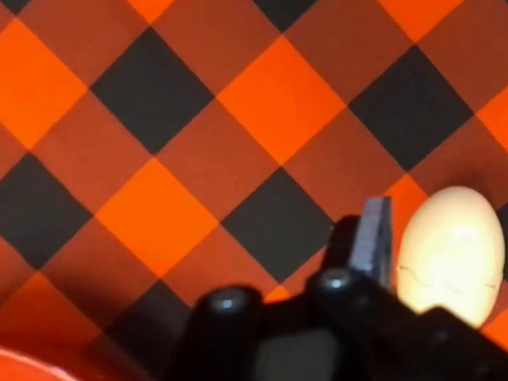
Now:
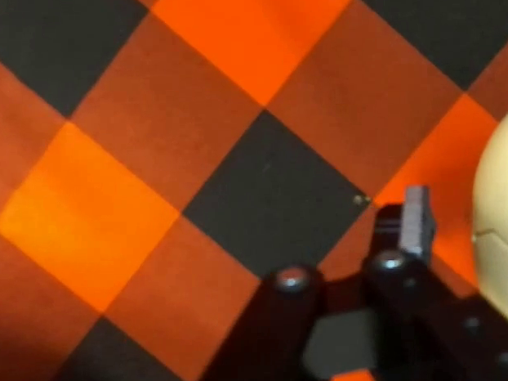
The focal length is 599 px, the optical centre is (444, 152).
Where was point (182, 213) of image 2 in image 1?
[220, 223]
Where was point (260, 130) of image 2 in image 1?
[276, 178]
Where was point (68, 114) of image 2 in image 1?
[154, 152]
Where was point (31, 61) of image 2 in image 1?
[135, 117]
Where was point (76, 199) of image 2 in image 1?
[152, 205]
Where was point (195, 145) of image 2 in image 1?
[234, 182]
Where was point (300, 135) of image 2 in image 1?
[302, 184]
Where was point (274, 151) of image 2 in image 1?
[284, 192]
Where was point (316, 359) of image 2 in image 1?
on the gripper
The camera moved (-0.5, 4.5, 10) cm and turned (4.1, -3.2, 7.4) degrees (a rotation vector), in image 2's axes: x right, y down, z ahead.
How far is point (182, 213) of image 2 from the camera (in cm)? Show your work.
In image 1: (220, 223)
Lens distortion: small
Without the rotation = (220, 223) rotated by (-4.1, 3.2, -7.4) degrees = (268, 291)
Parallax in x = 268 - 182 = 86 px
Pixels from centre = 268 - 444 = -176 px
Depth = (focal length · move right - pixels from centre · move ahead) / parallax = (599 · (-0.5) - (-176) · 10) / 86 = (-299.5 - (-1760)) / 86 = 1460.5 / 86 = 17.0 cm
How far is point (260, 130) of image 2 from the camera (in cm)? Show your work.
In image 1: (276, 178)
Lens distortion: small
Without the rotation = (276, 178) rotated by (-4.1, 3.2, -7.4) degrees = (318, 240)
Parallax in y = 240 - 130 = 110 px
Pixels from centre = 240 - 152 = 88 px
Depth = (focal length · move down - pixels from centre · move ahead) / parallax = (599 · 4.5 - 88 · 10) / 110 = (2695.5 - 880) / 110 = 1815.5 / 110 = 16.5 cm
